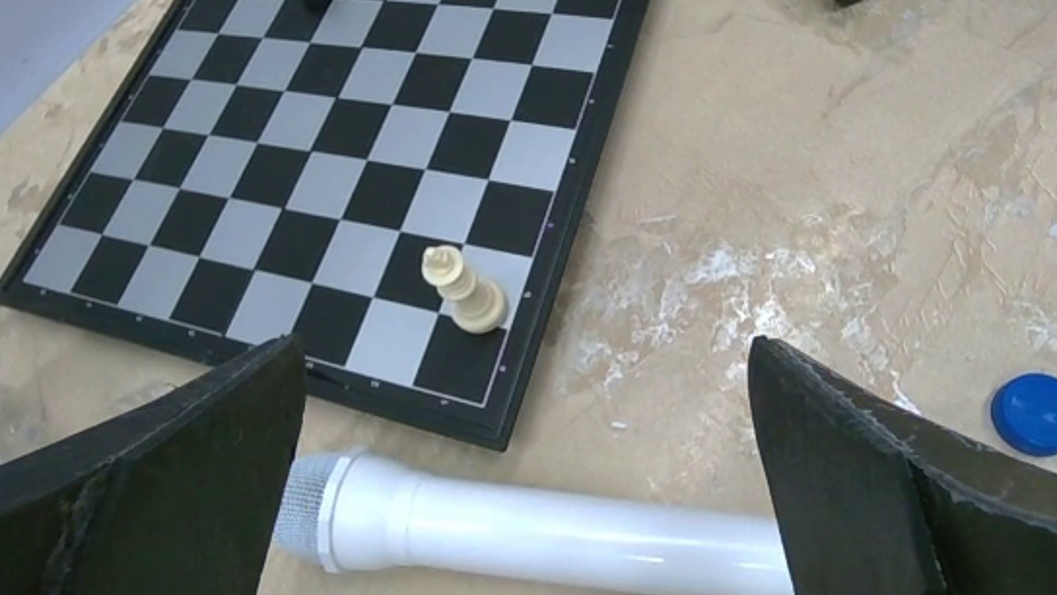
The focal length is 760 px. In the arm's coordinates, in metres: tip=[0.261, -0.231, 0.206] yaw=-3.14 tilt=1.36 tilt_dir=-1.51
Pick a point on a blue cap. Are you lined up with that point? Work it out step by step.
Blue cap: at (1034, 409)
Where the gripper would land, going straight down: (650, 499)
Gap right in the picture ~ 0.146 m
Gap up in the picture ~ 0.029 m
Picture right, in the arm's axes = (cos(yaw), sin(yaw)) = (cos(-3.14), sin(-3.14)) = (-1.000, -0.002)
Picture up, in the arm's axes = (-sin(yaw), cos(yaw)) = (0.002, -1.000)
Move = gap right * picture right + gap up * picture up = 0.146 * (-1.000, -0.002) + 0.029 * (0.002, -1.000) = (-0.146, -0.029) m
Goal = tip + move = (0.261, -0.231) + (-0.146, -0.029) = (0.115, -0.260) m
Distance to move = sqrt((-0.146)**2 + (-0.029)**2) = 0.149 m
Lined up (within 0.02 m)? 0.149 >= 0.02, so no
